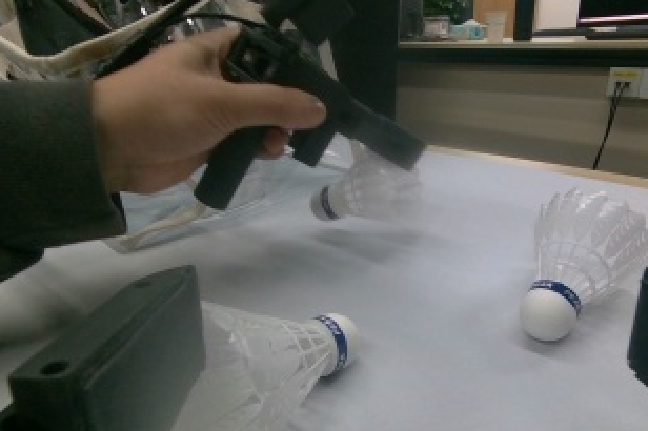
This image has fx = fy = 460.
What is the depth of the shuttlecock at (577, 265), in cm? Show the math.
Physical size ≈ 5.2 cm
Opposite edges: (539, 220), (603, 295)
Apparent size = √((603 − 539)² + (295 − 220)²) = 99 px
Depth = focal length × physical size / apparent size = 460 × 5.2 / 99 = 24.2 cm
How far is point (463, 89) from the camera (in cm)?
167.1
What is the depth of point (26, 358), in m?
0.228
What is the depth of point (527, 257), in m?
0.299
